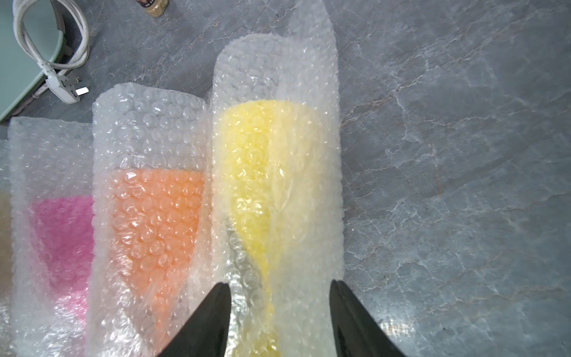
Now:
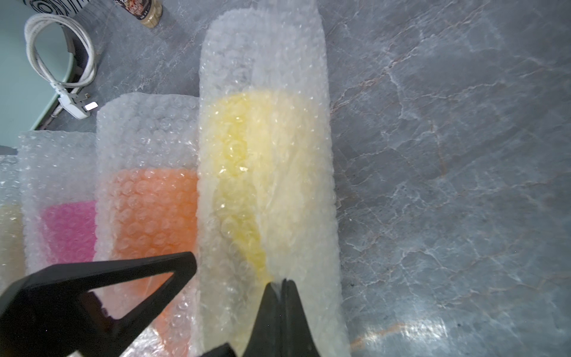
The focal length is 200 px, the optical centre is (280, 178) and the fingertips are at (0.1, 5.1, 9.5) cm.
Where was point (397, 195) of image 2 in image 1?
[397, 209]
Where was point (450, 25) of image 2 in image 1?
[452, 59]
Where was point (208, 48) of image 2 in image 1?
[228, 64]
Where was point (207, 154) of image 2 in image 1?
[226, 159]
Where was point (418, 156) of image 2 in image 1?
[417, 175]
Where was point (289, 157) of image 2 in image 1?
[304, 166]
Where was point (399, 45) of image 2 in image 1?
[406, 71]
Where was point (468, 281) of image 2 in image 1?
[454, 290]
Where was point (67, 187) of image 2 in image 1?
[64, 180]
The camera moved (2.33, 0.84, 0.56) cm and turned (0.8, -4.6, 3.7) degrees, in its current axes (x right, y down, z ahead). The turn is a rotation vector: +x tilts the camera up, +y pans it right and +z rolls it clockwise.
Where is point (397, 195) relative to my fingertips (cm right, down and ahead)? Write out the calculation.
Same point in image 1: (397, 209)
Lens distortion: small
Without the rotation = (397, 209) rotated by (-0.8, 4.6, -3.7) degrees = (422, 205)
Disparity in x = 422 − 397 = 25 px
Pixels from centre = 422 − 280 = 142 px
Depth = (focal length × move right − pixels from centre × move ahead) ÷ disparity = (200 × 2.33 − 142 × 0.56) ÷ 25 = (466 − 79.52) ÷ 25 = 386.48 ÷ 25 = 15.5 cm
Right of the camera = (x − centre x) × depth ÷ focal length = (397 − 280) × 15.5 ÷ 200 = 9.1 cm
Down from the camera = (y − centre y) × depth ÷ focal length = (195 − 178) × 15.5 ÷ 200 = 1.3 cm
Offset = (right, down, depth) − fingertips = (9.1, 1.3, 15.5) − (0.1, 5.1, 9.5) = (9.0, -3.8, 6.0) cm
Between the fingers? no
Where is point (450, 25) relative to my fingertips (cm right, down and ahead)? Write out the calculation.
Same point in image 1: (452, 59)
Lens distortion: small, but non-square pixels can throw off triangulation
Depth ≈ 15.6 cm
Right of the camera ≈ 13.3 cm
Down from the camera ≈ -11.1 cm
Offset = (right, down, depth) − fingertips = (13.3, -11.1, 15.6) − (0.1, 5.1, 9.5) = (13.2, -16.2, 6.1) cm
Between the fingers? no
